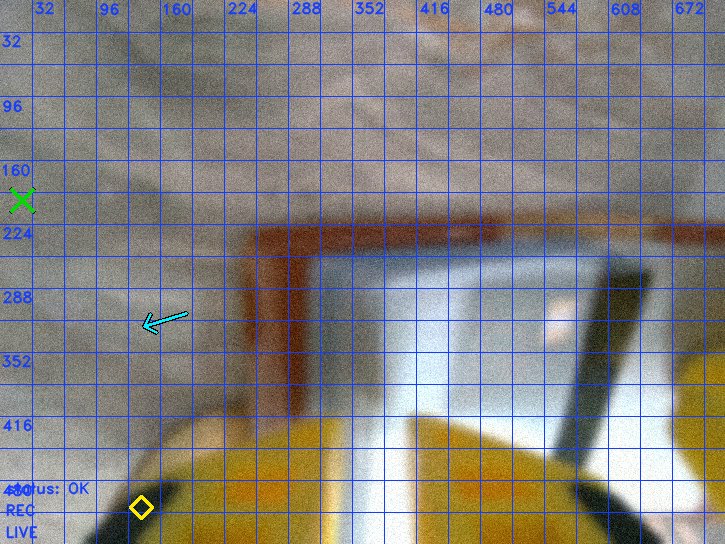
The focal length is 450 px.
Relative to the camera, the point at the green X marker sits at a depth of 0.07m.
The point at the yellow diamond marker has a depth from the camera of 0.06m.
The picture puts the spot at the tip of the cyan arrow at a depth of 0.09m.
